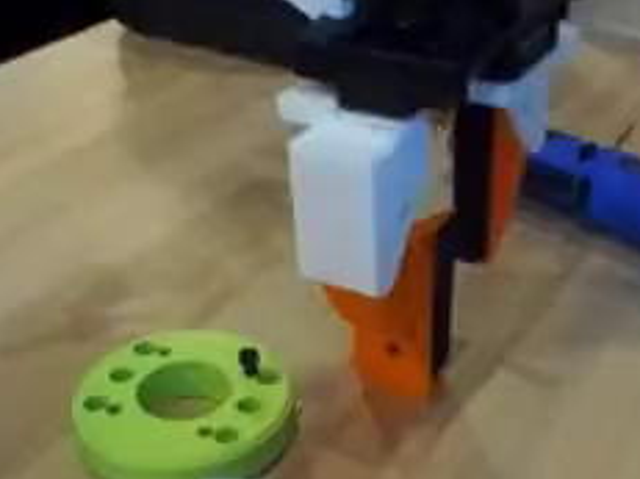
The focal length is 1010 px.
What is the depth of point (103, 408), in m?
0.409
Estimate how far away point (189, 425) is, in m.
0.395
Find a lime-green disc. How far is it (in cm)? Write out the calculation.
Position in the image: (187, 394)
Endpoints: (78, 437), (288, 385)
Apparent size = √((288 - 78)² + (437 - 385)²) = 216 px
True size ≈ 8.4 cm
Depth = focal length · true size / apparent size = 1010 · 8.4 / 216 = 39.3 cm
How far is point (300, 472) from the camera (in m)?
0.407
